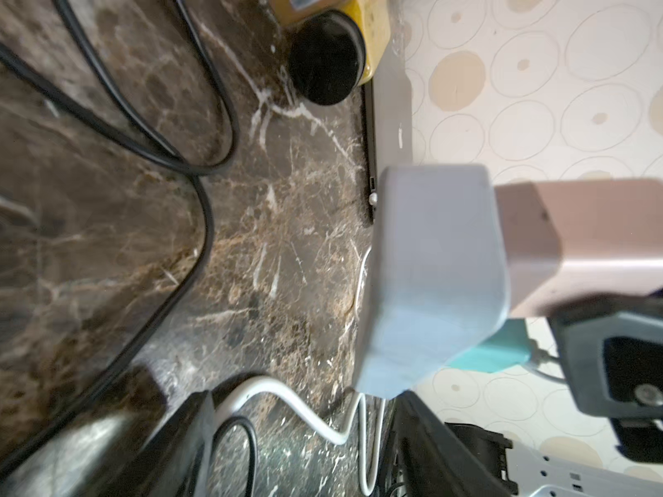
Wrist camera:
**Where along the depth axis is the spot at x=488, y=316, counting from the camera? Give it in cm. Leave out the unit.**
6.8

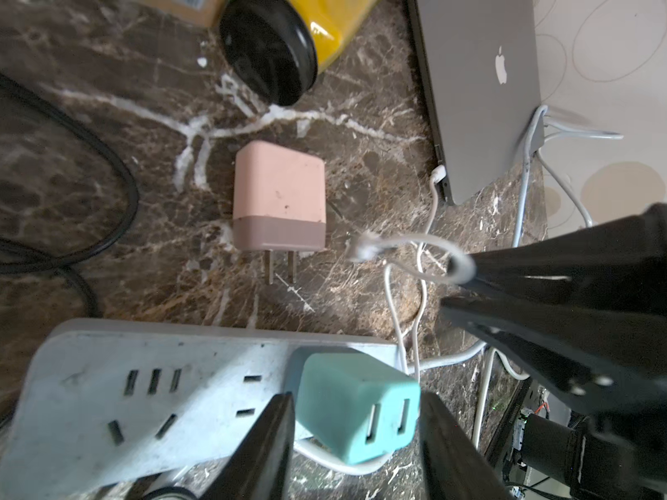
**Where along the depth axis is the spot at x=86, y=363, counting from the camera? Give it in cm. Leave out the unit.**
8.9

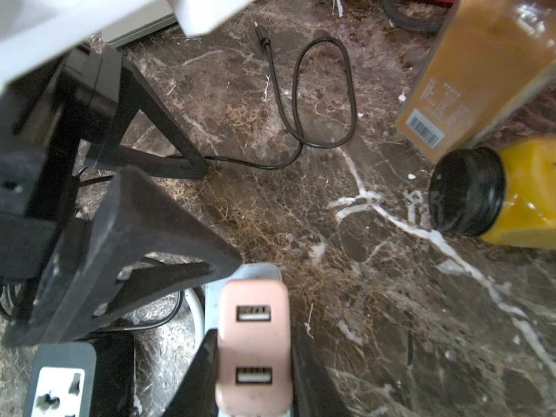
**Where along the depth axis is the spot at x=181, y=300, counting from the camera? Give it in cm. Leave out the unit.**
15.8

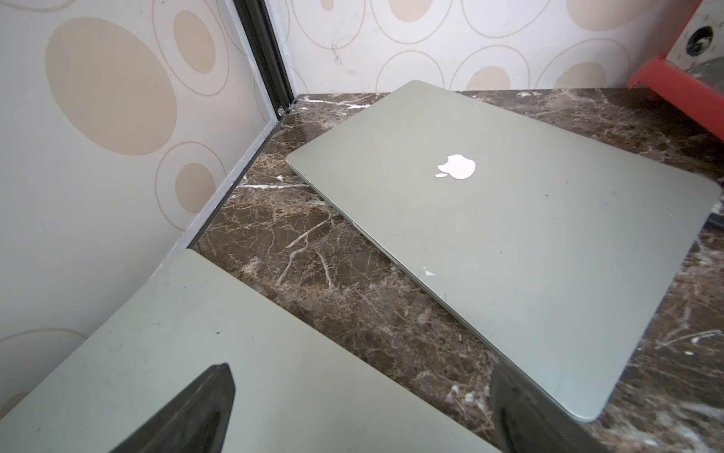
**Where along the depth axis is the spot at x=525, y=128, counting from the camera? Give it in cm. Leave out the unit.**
26.5

